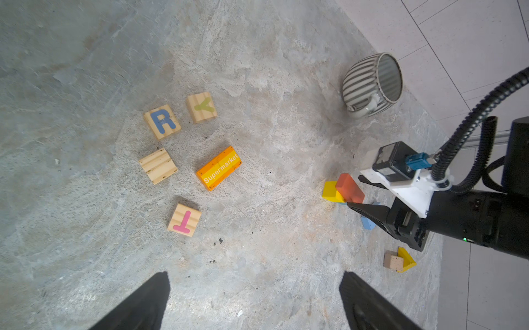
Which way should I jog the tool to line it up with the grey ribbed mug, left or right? Right
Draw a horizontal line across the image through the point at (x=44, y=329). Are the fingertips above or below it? Above
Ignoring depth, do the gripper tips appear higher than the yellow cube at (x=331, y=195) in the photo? No
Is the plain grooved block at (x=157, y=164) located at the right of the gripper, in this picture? No
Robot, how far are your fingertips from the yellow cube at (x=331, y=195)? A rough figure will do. About 27 cm
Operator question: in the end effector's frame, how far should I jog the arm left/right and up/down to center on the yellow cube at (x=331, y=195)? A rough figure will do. 14 cm to the right and 9 cm down
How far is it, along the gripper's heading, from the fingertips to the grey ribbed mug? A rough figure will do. About 29 cm
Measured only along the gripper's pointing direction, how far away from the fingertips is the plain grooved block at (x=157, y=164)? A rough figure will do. About 13 cm
